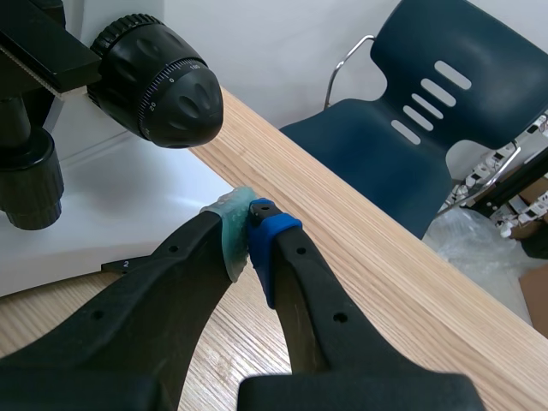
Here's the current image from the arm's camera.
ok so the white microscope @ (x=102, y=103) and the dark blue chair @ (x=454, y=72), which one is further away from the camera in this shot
The dark blue chair.
